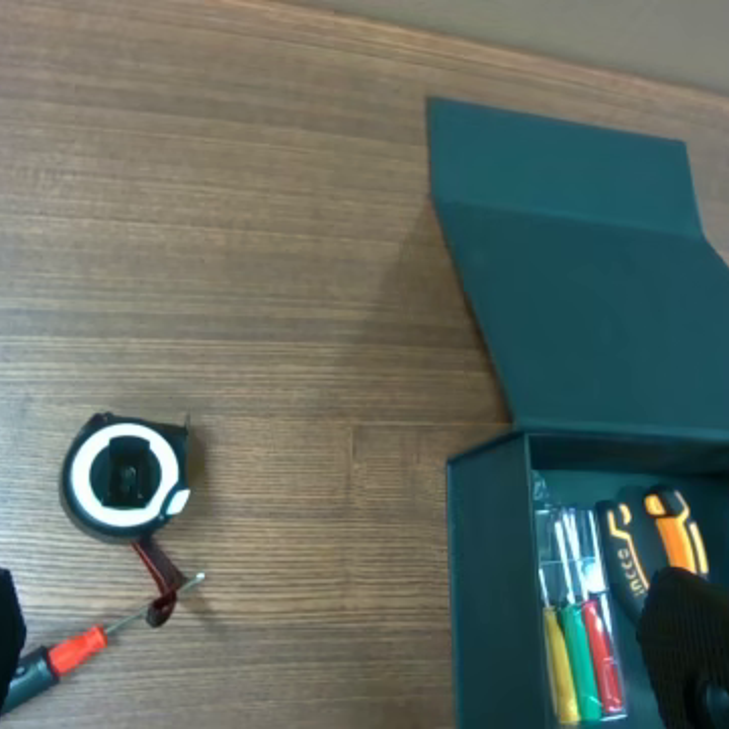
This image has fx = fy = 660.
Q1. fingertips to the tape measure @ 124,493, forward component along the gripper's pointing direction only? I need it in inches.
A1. Approx. 6.3 inches.

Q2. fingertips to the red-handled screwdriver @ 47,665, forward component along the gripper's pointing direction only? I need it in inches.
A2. Approx. 4.8 inches.

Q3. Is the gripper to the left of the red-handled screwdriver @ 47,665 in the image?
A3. no

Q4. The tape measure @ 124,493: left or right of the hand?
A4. Pretty sure it's left.

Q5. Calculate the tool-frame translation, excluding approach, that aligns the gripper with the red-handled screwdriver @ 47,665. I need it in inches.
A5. The gripper should go 4.8 inches to the left and 6.4 inches down.

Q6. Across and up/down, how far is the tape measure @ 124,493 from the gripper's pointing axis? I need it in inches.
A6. The alignment correction needed for the tape measure @ 124,493 in the tool frame is 3.6 inches to the left and 4.0 inches down.

